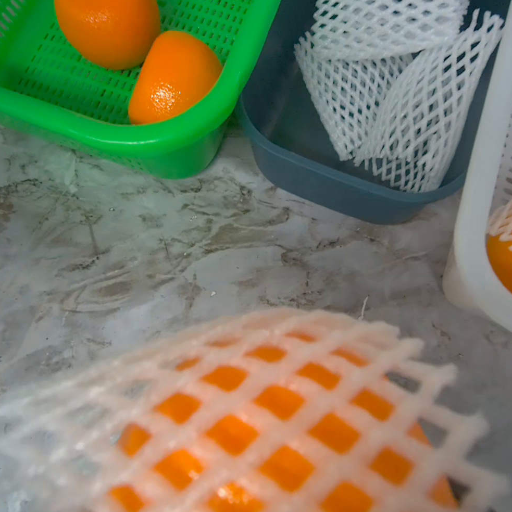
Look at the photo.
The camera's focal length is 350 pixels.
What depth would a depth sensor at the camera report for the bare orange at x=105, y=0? about 25 cm
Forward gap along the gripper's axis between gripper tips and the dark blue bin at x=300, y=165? about 16 cm
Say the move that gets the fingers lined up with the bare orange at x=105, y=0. left by 13 cm / up by 14 cm
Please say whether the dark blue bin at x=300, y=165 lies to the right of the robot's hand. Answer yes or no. yes
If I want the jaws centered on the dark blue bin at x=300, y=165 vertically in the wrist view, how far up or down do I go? up by 5 cm
